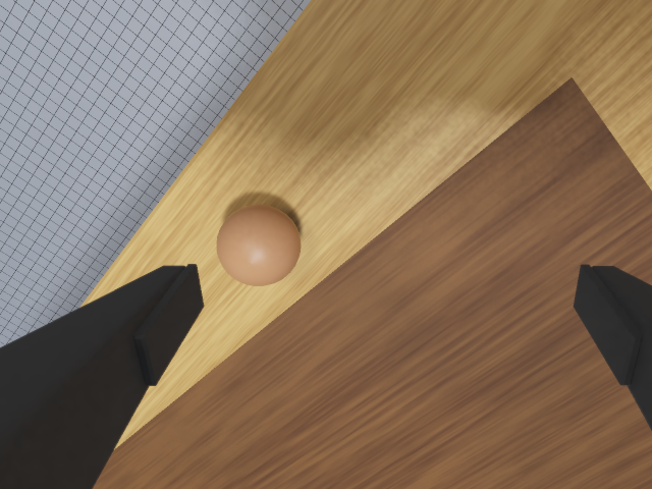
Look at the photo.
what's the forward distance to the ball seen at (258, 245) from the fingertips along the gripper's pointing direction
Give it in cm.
10.8 centimeters
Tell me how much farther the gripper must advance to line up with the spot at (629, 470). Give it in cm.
14.8 centimeters
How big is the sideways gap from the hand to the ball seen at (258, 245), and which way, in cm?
5.9 centimeters to the left
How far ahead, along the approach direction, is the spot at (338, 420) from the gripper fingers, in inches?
5.8 inches
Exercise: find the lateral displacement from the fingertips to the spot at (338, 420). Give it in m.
0.033 meters to the left
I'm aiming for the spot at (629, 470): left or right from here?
right
